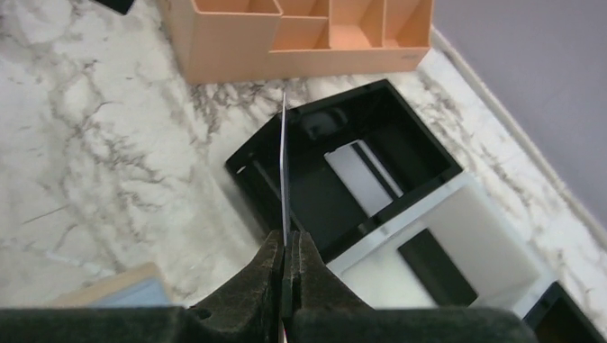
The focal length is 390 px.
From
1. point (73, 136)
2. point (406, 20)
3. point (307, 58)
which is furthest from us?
point (406, 20)

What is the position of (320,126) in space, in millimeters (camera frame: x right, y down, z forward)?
(16, -42, 373)

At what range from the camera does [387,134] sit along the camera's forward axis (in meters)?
0.417

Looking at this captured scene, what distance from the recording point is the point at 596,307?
0.438m

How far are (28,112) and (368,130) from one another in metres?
0.323

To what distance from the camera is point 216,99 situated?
411mm

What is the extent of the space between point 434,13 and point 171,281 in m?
0.587

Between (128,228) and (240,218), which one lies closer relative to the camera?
(128,228)

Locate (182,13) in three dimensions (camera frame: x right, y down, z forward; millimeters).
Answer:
(-115, -149, 376)

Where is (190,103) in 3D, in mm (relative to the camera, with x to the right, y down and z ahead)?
(-114, -68, 396)

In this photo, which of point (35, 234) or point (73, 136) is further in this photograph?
point (73, 136)

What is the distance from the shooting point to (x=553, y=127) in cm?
55.1

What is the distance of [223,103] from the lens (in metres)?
0.410

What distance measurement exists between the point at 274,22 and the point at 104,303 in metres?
0.283

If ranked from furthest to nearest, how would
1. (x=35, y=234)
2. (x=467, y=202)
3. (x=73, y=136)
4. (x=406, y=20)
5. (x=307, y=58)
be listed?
(x=406, y=20), (x=307, y=58), (x=467, y=202), (x=73, y=136), (x=35, y=234)

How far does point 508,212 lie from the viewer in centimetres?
47.3

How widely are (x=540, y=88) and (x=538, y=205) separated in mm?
172

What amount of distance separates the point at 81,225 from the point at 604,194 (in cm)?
62.1

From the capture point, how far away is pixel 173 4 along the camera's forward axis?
40.2 centimetres

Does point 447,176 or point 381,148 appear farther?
point 381,148

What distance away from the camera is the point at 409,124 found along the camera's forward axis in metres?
0.387

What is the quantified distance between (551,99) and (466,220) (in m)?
0.299

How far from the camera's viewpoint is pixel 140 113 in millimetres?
370
